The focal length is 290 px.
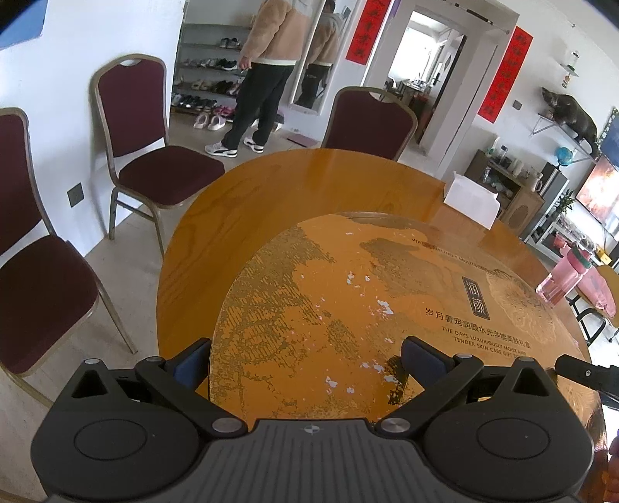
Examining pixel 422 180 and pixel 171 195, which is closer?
pixel 422 180

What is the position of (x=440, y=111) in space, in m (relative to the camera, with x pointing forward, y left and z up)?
(3.391, -1.807, 2.306)

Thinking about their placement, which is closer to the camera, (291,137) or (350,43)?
(350,43)

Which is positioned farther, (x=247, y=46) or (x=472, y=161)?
(x=472, y=161)

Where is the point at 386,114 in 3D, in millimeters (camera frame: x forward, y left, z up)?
(1151, -331, 721)

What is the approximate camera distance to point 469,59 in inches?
101.84

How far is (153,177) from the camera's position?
0.988 meters

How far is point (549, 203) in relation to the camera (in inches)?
88.11

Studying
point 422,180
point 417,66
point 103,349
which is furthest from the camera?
point 417,66

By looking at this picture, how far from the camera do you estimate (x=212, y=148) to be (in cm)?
208.4

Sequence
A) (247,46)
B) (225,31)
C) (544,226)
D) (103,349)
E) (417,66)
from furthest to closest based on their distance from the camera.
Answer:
(417,66)
(544,226)
(225,31)
(247,46)
(103,349)

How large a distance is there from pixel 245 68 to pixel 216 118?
3.473 ft

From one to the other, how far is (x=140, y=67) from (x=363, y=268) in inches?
54.43

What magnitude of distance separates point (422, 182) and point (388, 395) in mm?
764

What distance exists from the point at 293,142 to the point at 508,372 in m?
2.899

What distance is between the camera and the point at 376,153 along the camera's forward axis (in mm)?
1269

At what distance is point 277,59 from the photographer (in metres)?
1.572

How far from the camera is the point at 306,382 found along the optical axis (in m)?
0.119

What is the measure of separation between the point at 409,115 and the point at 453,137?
2100 millimetres

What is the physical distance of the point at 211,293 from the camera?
0.324 m

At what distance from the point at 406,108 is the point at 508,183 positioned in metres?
1.861

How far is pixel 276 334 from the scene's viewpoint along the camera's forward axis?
0.132 m

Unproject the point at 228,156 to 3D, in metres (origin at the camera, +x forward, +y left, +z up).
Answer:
(2.125, 0.697, 0.933)
